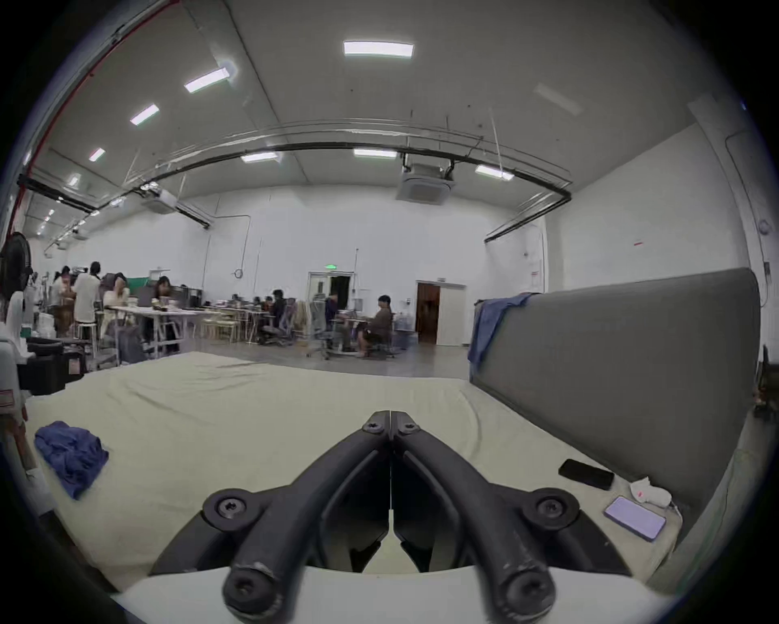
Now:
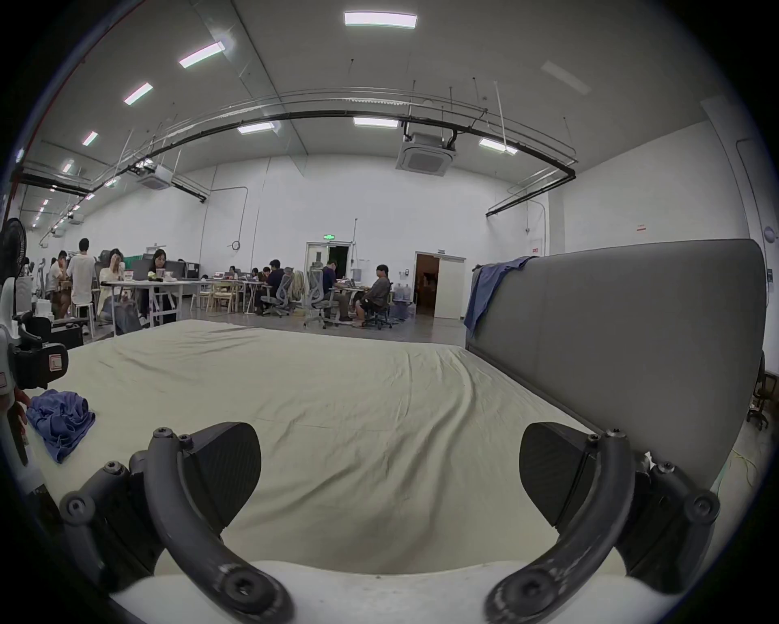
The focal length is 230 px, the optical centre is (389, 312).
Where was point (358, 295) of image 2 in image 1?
[361, 325]
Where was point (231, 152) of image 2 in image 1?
[235, 181]
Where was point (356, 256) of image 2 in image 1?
[357, 285]
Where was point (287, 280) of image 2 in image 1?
[290, 310]
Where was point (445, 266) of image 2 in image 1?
[446, 294]
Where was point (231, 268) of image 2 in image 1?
[234, 296]
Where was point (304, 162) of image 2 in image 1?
[306, 191]
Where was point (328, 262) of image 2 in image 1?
[330, 292]
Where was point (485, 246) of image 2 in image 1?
[484, 272]
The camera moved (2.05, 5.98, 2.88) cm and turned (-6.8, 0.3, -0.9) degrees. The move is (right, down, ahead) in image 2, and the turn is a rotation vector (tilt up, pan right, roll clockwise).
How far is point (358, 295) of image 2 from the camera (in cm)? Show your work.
Match in image 1: (361, 325)
Lens distortion: small
With the camera's turn undone = (361, 325) rotated by (6.8, -0.3, 0.9) degrees = (360, 297)
Disparity in x = 360 - 358 = 2 px, too small to triangulate
Depth by eye: about 479.6 cm
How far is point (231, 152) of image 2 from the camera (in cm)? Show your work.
Match in image 1: (235, 181)
Lens distortion: too large to triangulate
Depth by eye: about 575.1 cm
